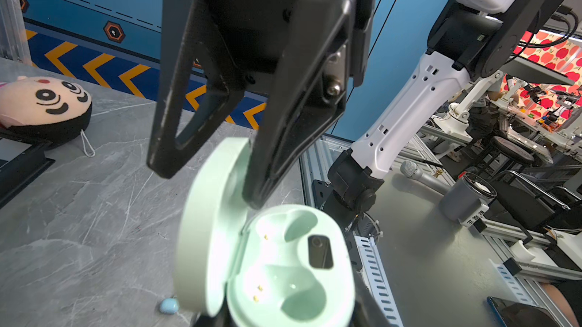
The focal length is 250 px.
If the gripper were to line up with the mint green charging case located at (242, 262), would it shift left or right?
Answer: left
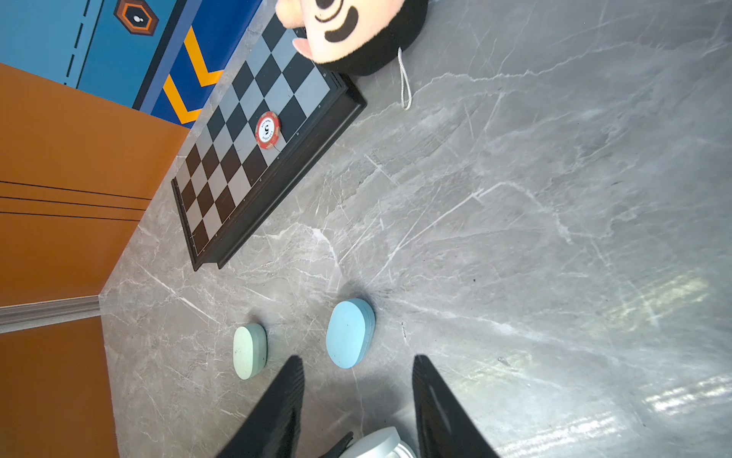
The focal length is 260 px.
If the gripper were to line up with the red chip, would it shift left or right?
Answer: left
